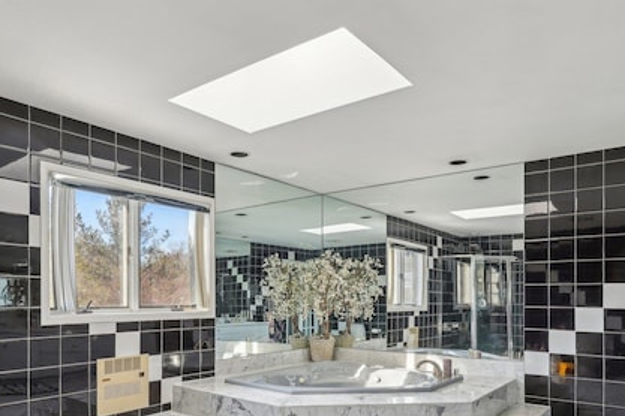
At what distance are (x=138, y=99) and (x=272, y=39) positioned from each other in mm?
1098

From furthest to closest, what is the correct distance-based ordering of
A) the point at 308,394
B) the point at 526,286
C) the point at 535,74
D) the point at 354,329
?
the point at 354,329 > the point at 526,286 > the point at 308,394 > the point at 535,74

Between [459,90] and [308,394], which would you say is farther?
[308,394]

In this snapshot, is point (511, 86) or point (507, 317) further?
point (507, 317)

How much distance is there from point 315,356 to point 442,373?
147 cm

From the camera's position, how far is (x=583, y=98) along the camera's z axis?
3.02 m

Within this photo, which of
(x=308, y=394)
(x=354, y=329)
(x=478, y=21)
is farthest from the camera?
(x=354, y=329)

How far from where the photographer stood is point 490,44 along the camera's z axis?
7.87 ft

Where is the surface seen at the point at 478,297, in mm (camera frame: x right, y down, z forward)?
(1504, 816, 4513)

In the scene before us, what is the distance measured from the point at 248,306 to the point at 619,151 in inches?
132

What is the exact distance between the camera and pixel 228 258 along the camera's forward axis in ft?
14.8

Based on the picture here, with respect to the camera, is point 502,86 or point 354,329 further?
point 354,329

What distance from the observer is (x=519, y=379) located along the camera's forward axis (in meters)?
4.20

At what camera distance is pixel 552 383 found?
4062 mm

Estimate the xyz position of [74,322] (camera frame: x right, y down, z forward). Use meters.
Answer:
(-1.58, 0.76, 3.23)

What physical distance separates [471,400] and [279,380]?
5.50 feet

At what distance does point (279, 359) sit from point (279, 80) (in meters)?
2.80

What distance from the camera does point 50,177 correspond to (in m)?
3.24

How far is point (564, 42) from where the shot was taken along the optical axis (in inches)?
93.7

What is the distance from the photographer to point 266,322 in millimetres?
4835

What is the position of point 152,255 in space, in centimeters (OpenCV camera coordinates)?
(-126, 38, 387)

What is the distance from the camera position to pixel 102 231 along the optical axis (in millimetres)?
3559

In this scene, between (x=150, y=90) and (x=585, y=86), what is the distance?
2434mm
